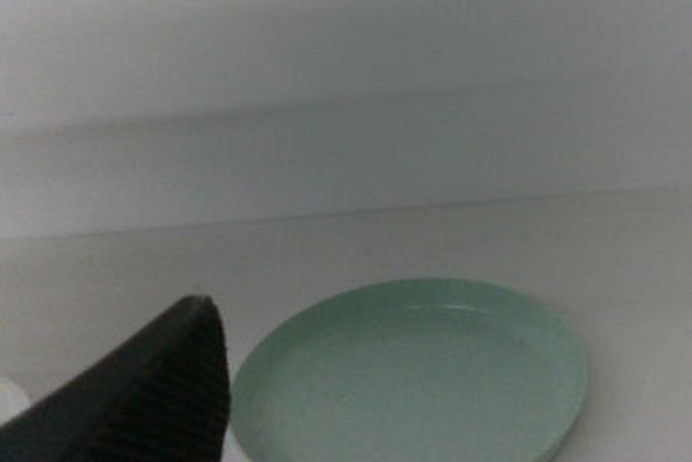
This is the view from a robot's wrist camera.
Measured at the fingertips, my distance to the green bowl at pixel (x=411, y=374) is 14 inches.
